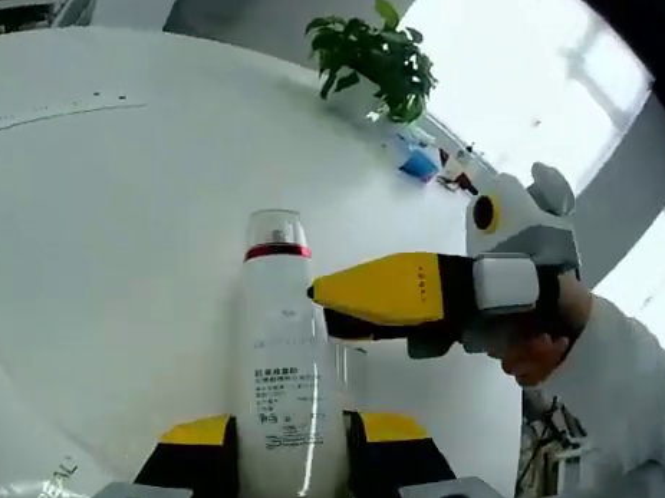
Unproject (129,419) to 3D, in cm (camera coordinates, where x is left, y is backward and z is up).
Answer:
(8.4, -9.2, -7.1)

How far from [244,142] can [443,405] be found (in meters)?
0.334

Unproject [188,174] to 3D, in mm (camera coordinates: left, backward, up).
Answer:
(118, -230, 65)

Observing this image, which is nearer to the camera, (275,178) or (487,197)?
(487,197)

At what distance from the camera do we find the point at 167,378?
0.381ft

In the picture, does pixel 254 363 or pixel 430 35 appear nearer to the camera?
pixel 254 363

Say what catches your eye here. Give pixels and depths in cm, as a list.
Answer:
- white table (73, 220): 13.6 cm
- potted plant (371, 53): 62.1 cm
- white bottle (289, 362): 9.9 cm

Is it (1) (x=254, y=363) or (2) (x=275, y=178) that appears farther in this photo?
(2) (x=275, y=178)

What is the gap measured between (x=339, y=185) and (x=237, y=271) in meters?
0.230

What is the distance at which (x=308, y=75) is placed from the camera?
111.3 cm

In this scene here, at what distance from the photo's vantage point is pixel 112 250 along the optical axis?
142 mm

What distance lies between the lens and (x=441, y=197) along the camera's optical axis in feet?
2.435

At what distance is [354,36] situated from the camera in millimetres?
634

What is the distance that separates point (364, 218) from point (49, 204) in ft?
1.021

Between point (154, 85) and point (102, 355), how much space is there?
1.259 feet

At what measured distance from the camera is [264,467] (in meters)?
0.073

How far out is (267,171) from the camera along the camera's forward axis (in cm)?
30.6

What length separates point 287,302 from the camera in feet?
0.385
